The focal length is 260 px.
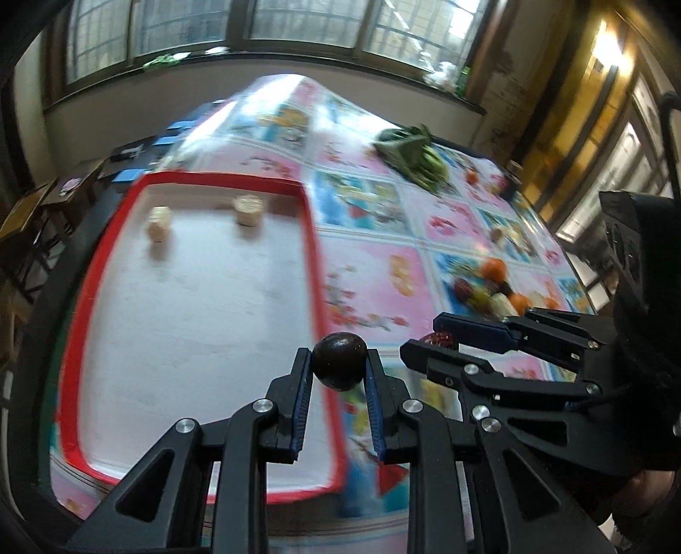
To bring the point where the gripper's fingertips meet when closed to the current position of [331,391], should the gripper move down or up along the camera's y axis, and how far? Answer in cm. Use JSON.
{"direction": "down", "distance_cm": 3.4}

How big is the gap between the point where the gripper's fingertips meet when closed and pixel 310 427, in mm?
74

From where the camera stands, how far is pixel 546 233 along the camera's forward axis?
1.482ft

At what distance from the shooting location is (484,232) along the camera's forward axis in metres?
0.377

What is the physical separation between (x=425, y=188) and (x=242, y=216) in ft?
1.020

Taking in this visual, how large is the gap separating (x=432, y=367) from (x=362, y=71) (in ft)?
4.350

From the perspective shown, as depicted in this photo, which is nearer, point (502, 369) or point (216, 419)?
point (216, 419)

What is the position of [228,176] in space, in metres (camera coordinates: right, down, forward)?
(-0.122, -0.125, 0.256)

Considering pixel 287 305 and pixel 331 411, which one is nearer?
pixel 331 411

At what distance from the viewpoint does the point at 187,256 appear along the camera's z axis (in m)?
0.216

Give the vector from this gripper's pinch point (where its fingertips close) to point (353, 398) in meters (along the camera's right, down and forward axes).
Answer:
(0.012, 0.049, 0.058)

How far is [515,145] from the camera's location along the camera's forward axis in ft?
3.698

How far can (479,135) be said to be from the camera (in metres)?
1.200

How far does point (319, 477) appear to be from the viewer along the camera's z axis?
0.145m

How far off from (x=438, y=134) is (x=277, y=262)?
56.40 inches

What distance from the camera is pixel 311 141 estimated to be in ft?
1.265

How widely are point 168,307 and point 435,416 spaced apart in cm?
20.6

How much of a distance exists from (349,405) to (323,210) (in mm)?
225

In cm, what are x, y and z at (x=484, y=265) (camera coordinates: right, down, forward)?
(18.6, -2.9, 29.6)

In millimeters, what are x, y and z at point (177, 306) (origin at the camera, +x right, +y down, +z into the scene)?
(-132, 15, 187)

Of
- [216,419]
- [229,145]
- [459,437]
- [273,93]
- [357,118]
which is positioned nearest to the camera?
[459,437]

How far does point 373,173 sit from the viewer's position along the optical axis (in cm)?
39.8

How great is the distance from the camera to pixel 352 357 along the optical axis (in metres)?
0.110

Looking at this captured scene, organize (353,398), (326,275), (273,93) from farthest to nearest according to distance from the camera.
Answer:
(273,93)
(326,275)
(353,398)

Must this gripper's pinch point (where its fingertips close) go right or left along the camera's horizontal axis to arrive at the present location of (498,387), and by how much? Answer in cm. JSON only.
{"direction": "right", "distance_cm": 6.6}

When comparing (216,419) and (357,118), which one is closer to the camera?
(216,419)

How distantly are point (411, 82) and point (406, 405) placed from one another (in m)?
1.418
